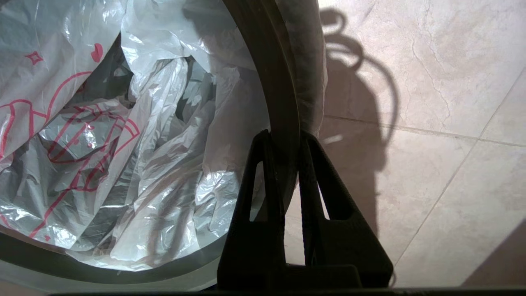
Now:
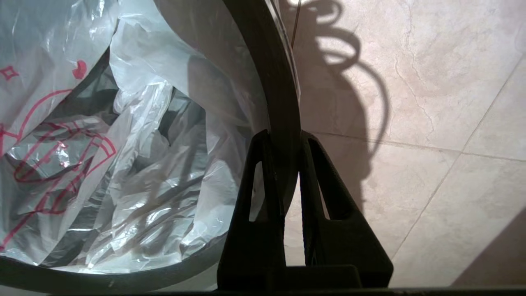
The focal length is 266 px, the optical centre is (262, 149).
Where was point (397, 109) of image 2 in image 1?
[413, 92]
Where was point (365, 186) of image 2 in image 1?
[378, 173]
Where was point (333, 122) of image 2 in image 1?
[347, 106]
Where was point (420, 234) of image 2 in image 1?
[433, 226]
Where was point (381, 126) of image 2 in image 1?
[394, 110]
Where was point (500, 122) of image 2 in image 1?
[520, 107]
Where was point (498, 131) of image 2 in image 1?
[517, 117]
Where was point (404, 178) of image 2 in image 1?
[419, 166]
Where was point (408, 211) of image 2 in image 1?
[421, 202]
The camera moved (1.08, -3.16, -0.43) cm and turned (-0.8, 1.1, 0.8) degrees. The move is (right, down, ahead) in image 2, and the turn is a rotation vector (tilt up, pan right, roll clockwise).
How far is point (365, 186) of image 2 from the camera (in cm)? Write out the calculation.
Same point in image 1: (378, 173)
Lens distortion: small
Corrected for the turn = (378, 173) rotated by (0.8, -1.1, -0.8) degrees = (372, 168)
Disparity in y = 168 − 186 = -18 px
Pixels from centre = 168 − 149 = 19 px
Depth = (focal length × move down − pixels from centre × move ahead) / disparity = (266 × (-3.16) − 19 × (-0.43)) / (-18) = (-840.56 − (-8.17)) / (-18) = -832.39 / (-18) = 46.2 cm
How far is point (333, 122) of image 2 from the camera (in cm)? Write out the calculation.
Same point in image 1: (347, 106)
Lens distortion: small
Corrected for the turn = (347, 106) rotated by (0.8, -1.1, -0.8) degrees = (341, 101)
Disparity in y = 101 − 122 = -21 px
Pixels from centre = 101 − 149 = -48 px
Depth = (focal length × move down − pixels from centre × move ahead) / disparity = (266 × (-3.16) − (-48) × (-0.43)) / (-21) = (-840.56 − 20.64) / (-21) = -861.2 / (-21) = 41.0 cm
